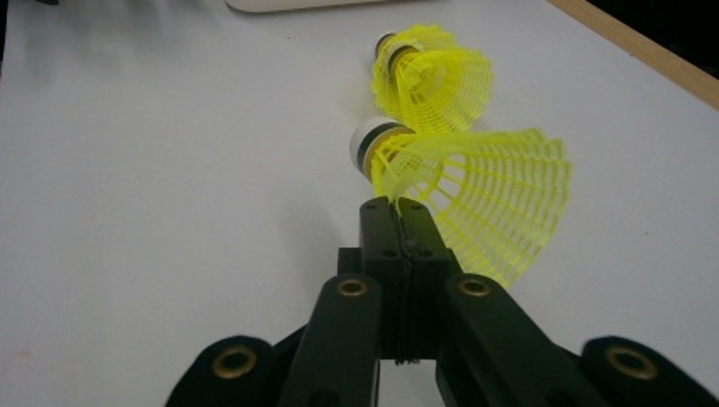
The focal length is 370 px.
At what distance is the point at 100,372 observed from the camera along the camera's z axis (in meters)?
0.151

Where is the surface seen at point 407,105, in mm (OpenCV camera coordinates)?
(33, -66, 252)

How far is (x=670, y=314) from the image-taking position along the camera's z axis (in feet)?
0.621

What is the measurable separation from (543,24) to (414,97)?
21.0 cm

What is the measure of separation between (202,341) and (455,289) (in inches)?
5.24

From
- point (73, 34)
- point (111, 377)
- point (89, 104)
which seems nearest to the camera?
point (111, 377)

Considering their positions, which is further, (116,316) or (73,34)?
(73,34)

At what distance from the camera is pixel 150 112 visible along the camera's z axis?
24.6cm

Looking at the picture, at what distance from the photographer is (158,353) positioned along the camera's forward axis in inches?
6.20

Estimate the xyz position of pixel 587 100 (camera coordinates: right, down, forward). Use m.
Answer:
(0.185, -0.083, 0.296)

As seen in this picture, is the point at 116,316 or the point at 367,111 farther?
the point at 367,111

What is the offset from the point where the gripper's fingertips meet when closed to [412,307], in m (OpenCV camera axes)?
(0.003, 0.017, -0.031)

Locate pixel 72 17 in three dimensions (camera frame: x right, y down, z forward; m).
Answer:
(-0.237, -0.153, 0.303)

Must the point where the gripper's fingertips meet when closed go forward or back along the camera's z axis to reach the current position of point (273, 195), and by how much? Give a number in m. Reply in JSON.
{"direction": "forward", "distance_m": 0.101}

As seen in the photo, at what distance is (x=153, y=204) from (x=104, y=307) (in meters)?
0.059

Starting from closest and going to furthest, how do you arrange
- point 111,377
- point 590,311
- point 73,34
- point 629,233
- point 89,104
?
point 111,377 → point 590,311 → point 629,233 → point 89,104 → point 73,34

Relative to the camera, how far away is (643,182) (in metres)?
0.246

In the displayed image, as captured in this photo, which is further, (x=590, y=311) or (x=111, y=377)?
(x=590, y=311)

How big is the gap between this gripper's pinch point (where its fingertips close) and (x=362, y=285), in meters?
0.040

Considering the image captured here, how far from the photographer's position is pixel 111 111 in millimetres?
243

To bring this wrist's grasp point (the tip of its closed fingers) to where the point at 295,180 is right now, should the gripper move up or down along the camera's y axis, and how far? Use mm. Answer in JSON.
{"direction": "up", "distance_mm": 20}

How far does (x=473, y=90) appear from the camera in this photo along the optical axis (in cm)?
24.6

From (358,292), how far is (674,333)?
0.199 metres

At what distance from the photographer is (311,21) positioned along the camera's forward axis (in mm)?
334

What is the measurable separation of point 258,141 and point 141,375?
0.143m

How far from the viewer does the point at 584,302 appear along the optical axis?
7.46 inches

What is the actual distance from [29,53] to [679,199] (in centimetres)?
46.7
